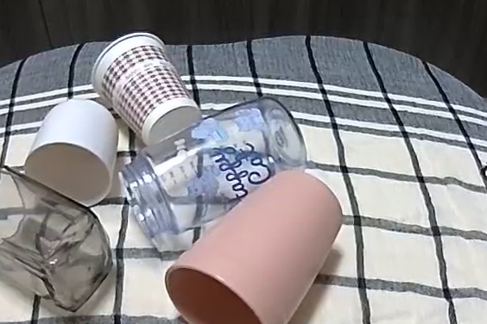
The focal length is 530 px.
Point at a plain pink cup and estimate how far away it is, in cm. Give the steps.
Location: (244, 277)
Opposite edges: (222, 219), (302, 300)
Span in pixels = sqrt((302 - 222)**2 + (300 - 219)**2) = 114 px
True span ~ 6.6 cm
Distance = focal length * true span / span in pixels = 530 * 6.6 / 114 = 30.7 cm
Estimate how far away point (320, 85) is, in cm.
50.0
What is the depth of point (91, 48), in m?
0.55
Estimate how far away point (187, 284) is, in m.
0.32
